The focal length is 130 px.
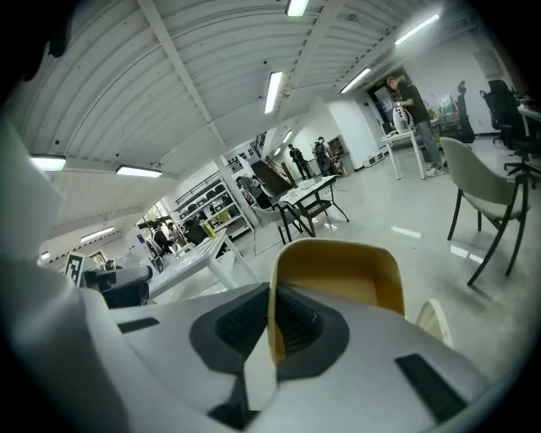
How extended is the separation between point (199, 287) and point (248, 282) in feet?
2.80

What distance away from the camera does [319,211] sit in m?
1.59

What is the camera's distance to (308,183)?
60.78 inches

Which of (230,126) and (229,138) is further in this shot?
(229,138)

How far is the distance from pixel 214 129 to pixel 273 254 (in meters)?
3.03

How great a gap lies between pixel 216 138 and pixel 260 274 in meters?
3.74

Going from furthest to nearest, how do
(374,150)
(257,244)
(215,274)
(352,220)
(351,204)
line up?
1. (374,150)
2. (257,244)
3. (351,204)
4. (352,220)
5. (215,274)

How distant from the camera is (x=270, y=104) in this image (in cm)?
217.8

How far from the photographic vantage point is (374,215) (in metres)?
1.38

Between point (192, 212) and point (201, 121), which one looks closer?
point (201, 121)

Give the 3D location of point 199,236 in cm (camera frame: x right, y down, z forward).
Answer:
(-128.0, 28.8, 202.0)

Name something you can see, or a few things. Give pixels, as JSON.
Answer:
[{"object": "container", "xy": [338, 275]}]

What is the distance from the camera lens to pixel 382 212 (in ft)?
4.34

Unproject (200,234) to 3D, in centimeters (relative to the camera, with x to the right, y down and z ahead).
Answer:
(-122.9, 25.4, 199.4)

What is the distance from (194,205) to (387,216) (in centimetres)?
443.6

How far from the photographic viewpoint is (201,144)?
2.98m

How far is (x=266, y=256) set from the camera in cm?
197.0

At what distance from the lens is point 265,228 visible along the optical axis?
331.2cm
